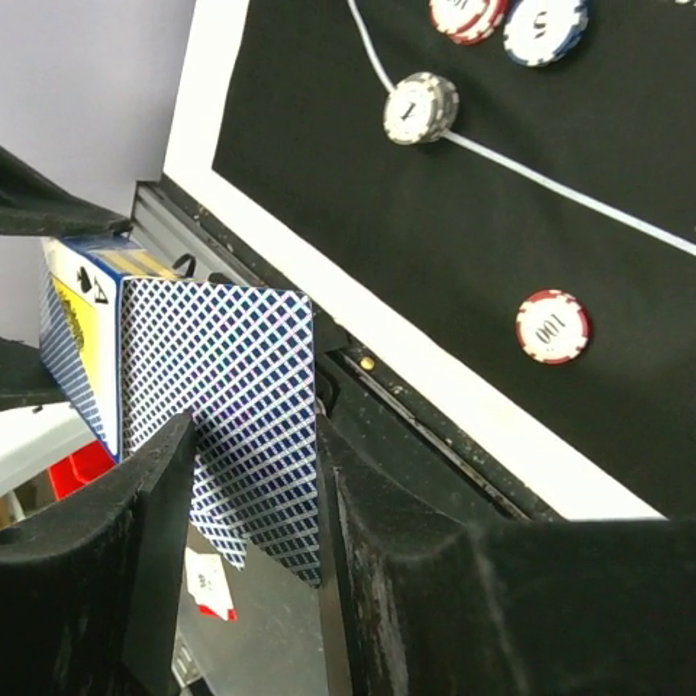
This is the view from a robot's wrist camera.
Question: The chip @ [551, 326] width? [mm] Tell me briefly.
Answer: Around 39 millimeters across.

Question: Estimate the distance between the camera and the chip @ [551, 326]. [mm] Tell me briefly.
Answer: Somewhere near 322 millimeters.

